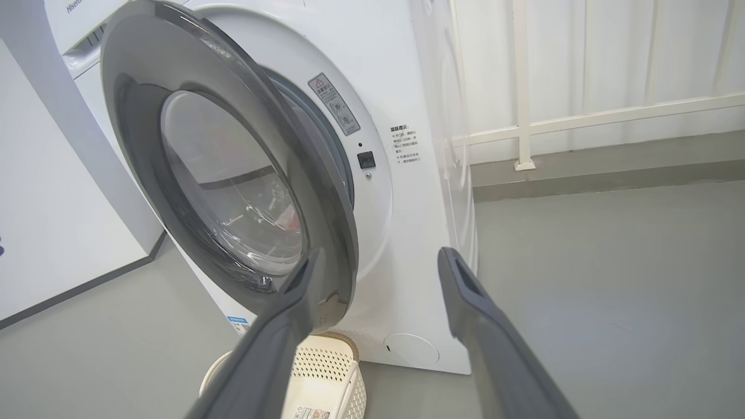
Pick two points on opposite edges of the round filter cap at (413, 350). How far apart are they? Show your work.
Real size ≈ 10.0 cm
Edges: (384, 346), (439, 355)
Apparent size = √((439 − 384)² + (355 − 346)²) = 56 px
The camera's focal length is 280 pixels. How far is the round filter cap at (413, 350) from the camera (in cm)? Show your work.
Distance from the camera = focal length × real size / apparent size = 280 × 10.0 / 56 = 50.0 cm
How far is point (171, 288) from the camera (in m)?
1.118
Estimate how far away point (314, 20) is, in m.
0.295
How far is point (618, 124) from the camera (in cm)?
92.3
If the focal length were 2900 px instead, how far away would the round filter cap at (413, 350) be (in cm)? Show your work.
Distance from the camera = focal length × real size / apparent size = 2900 × 10.0 / 56 = 517.9 cm
